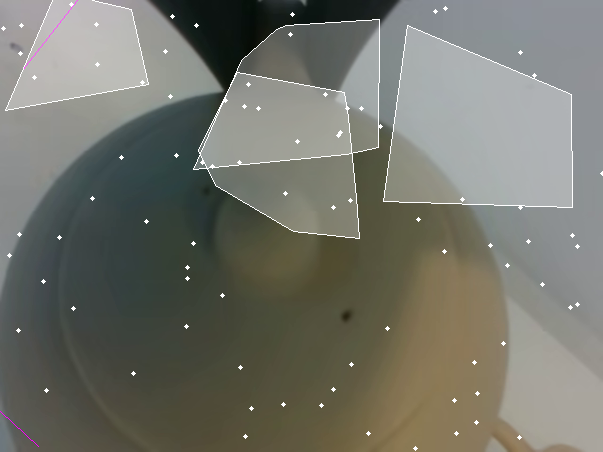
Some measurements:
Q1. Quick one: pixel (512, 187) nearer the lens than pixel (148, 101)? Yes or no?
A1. no

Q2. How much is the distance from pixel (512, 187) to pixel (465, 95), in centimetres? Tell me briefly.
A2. The straight-line distance between pixel (512, 187) and pixel (465, 95) is 7.9 centimeters.

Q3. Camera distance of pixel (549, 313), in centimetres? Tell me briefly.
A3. The camera is separated from pixel (549, 313) by 36.0 centimeters.

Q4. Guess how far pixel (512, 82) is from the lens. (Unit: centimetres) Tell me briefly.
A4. From the lens, pixel (512, 82) is about 35.2 centimeters away.

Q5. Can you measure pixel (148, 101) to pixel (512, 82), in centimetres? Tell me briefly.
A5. Between pixel (148, 101) and pixel (512, 82), the distance is 26.3 centimeters.

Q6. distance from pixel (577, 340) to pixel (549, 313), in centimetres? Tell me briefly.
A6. Going straight from pixel (577, 340) to pixel (549, 313) covers 2.9 centimeters.

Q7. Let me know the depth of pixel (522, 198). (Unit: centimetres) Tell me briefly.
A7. The camera sees pixel (522, 198) at a depth of 35.6 centimeters.

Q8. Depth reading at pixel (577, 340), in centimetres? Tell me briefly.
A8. Looking through the camera, pixel (577, 340) is about 35.9 centimeters away.

